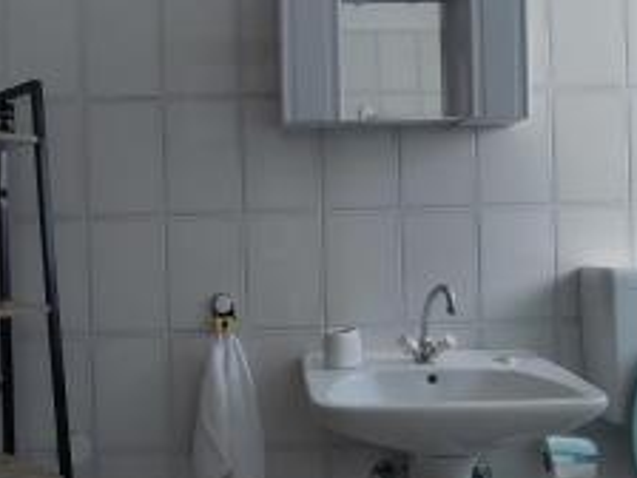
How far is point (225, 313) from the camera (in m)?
1.47
